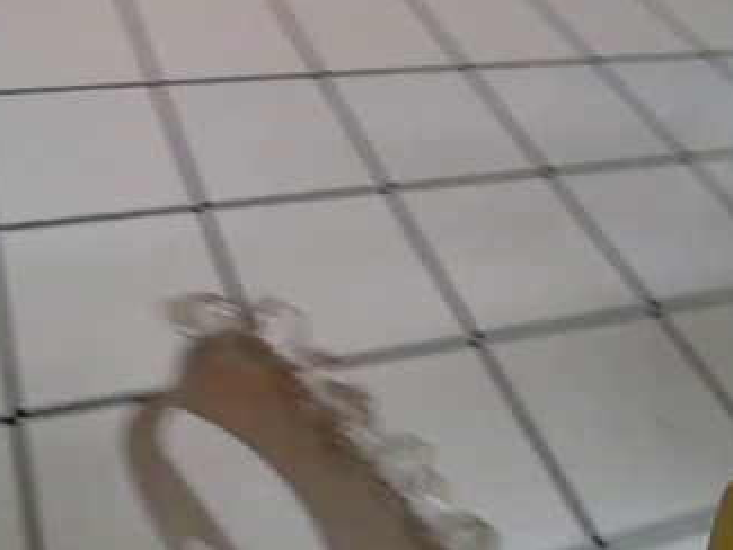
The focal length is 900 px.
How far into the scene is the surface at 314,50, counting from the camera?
53.9 centimetres
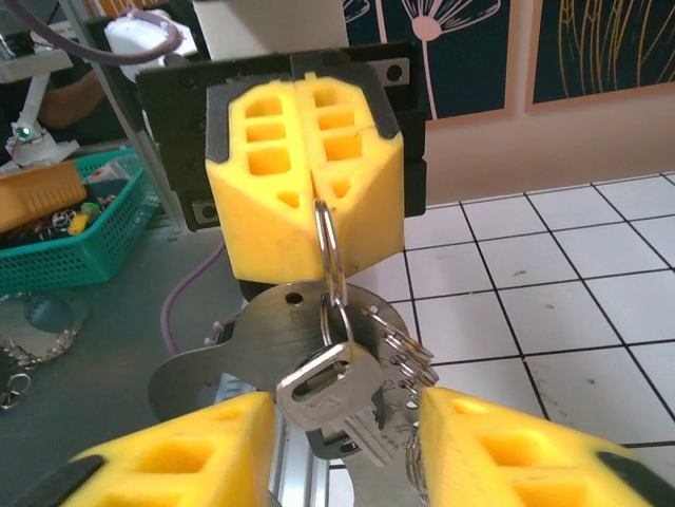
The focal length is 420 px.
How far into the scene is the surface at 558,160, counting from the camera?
68.9 centimetres
